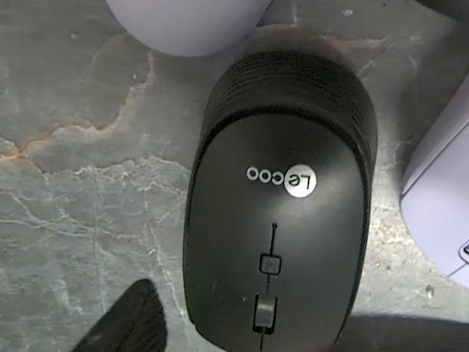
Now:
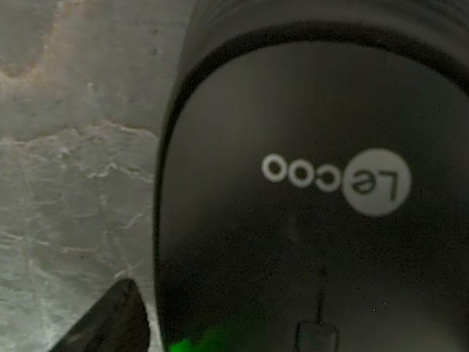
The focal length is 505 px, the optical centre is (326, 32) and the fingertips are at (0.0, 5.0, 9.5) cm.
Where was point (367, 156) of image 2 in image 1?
[296, 167]
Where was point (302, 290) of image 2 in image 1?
[263, 237]
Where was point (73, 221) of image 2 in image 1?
[126, 218]
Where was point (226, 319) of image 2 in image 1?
[221, 258]
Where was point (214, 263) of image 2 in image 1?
[217, 225]
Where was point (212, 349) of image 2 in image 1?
[213, 278]
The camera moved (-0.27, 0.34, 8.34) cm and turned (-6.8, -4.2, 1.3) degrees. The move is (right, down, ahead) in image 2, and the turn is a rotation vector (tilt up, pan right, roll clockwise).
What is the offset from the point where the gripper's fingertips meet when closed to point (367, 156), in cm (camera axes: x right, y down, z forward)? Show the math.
Match in image 1: (296, 167)
Lens distortion: small, but non-square pixels can throw off triangulation
Depth ≈ 7.0 cm
Right of the camera = (x − centre x) × depth / focal length = (367 − 326) × 7.0 / 505 = 0.6 cm
Down from the camera = (y − centre y) × depth / focal length = (156 − 32) × 7.0 / 505 = 1.7 cm
From the fingertips = (right, down, depth) − fingertips = (0.6, 1.7, 7.0) − (0.0, 5.0, 9.5) = (0.6, -3.3, -2.5) cm
Would the fingertips close on that exact spot? no
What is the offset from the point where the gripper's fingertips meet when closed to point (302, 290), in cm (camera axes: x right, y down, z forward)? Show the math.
Match in image 1: (263, 237)
Lens distortion: small, but non-square pixels can throw off triangulation
Depth ≈ 7.6 cm
Right of the camera ≈ -0.4 cm
Down from the camera ≈ 3.7 cm
From the fingertips = (right, down, depth) − fingertips = (-0.4, 3.7, 7.6) − (0.0, 5.0, 9.5) = (-0.4, -1.3, -1.9) cm
Would the fingertips close on that exact spot? no
